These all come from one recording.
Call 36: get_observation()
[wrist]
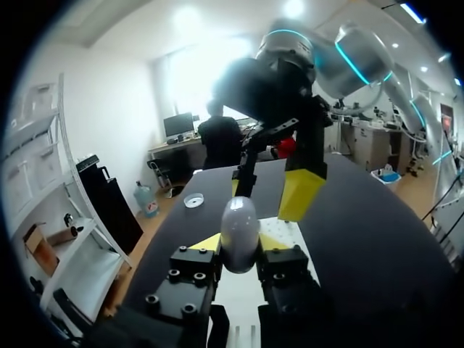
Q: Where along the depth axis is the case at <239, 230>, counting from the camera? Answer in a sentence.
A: The case at <239, 230> sits about 8 centimeters away.
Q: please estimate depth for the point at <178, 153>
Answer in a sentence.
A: It's about 240 centimeters away.
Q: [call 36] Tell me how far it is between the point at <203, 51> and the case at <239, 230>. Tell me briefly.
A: About 308 centimeters apart.
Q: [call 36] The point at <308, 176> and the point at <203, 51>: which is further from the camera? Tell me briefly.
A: The point at <203, 51>.
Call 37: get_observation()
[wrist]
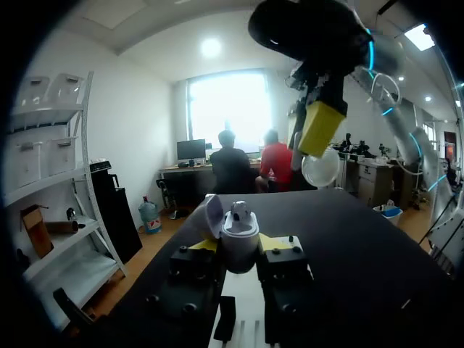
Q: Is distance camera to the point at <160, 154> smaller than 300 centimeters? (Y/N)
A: Y.
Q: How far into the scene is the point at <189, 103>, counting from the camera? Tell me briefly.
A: 273 centimeters or so.
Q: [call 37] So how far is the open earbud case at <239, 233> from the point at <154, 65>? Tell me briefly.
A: ~291 centimeters
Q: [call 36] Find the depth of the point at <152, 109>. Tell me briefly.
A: Roughly 226 centimeters.
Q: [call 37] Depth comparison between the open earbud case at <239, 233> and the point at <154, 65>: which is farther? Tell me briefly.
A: The point at <154, 65>, I'd say.
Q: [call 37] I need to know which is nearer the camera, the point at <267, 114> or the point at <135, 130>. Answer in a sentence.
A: The nearer one is the point at <135, 130>.
